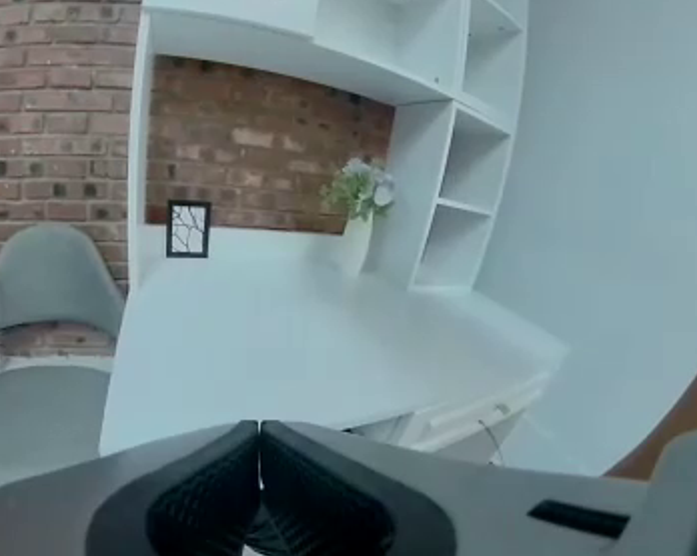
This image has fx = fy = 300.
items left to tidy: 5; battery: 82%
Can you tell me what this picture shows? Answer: A gripper is facing a white desk with shelves, a framed picture and a vase of flowers, with a grey chair beside it and brick behind.
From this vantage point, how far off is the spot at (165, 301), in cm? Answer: Roughly 46.9 centimetres.
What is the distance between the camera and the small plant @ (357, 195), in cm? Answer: Roughly 72.4 centimetres.
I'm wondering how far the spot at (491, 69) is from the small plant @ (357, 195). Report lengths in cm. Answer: Roughly 66.9 centimetres.
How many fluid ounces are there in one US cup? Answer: There are 8 fluid ounces in one US cup.
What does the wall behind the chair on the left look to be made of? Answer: It looks like it's made of brick.
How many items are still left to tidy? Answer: There are 5 items left to tidy.
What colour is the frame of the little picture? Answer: The picture frame is black.
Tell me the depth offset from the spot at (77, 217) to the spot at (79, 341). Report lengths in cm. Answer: Roughly 10.6 centimetres.
